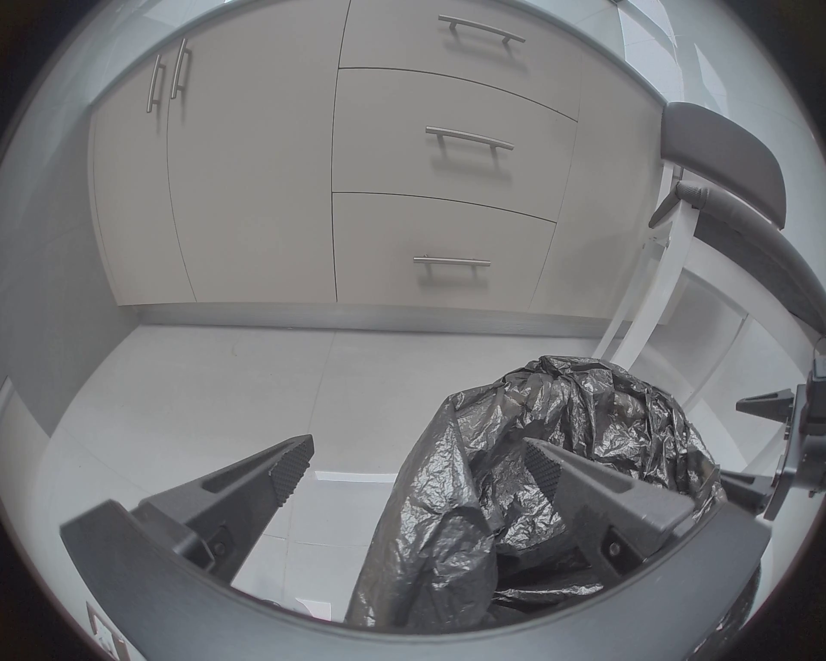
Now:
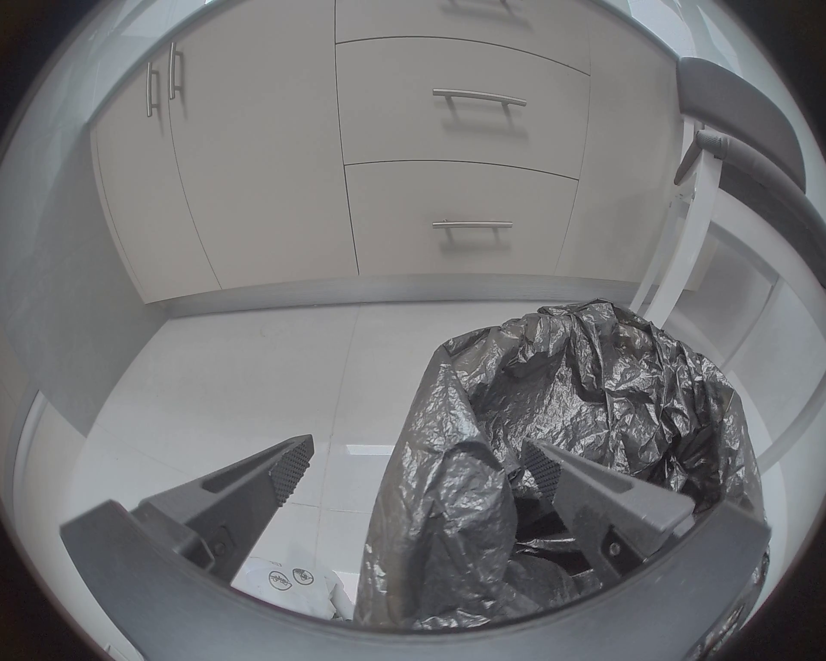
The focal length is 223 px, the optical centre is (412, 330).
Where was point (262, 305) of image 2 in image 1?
[236, 322]
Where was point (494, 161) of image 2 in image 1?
[478, 202]
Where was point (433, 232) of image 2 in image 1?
[413, 266]
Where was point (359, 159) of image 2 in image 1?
[347, 187]
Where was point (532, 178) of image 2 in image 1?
[513, 220]
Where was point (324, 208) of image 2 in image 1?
[308, 233]
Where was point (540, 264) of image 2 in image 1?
[515, 302]
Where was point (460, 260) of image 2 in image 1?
[438, 295]
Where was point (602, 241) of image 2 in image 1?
[575, 280]
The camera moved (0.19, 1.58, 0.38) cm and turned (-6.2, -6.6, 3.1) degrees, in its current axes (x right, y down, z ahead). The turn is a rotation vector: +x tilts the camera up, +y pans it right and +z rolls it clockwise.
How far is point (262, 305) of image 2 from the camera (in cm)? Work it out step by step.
Same point in image 1: (236, 322)
Lens distortion: too large to triangulate
Depth by eye ≈ 56.4 cm
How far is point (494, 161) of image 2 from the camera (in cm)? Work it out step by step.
Same point in image 1: (478, 202)
Lens distortion: too large to triangulate
Depth by eye ≈ 32.0 cm
